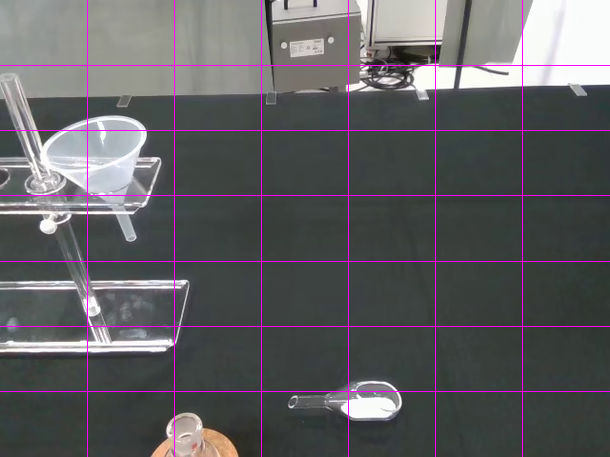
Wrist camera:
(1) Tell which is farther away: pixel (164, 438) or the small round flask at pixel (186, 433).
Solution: pixel (164, 438)
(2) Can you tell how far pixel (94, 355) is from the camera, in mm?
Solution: 609 mm
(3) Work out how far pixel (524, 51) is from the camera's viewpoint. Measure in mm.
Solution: 1789 mm
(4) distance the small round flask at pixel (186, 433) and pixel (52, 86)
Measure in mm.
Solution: 1581 mm
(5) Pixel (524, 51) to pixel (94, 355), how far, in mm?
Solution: 1619 mm
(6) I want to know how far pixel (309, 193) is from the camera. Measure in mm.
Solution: 822 mm
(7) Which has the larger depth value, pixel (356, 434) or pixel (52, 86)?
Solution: pixel (52, 86)
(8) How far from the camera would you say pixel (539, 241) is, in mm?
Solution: 743 mm
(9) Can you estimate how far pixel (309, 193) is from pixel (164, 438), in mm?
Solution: 397 mm
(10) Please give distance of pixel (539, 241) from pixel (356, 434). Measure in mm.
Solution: 366 mm
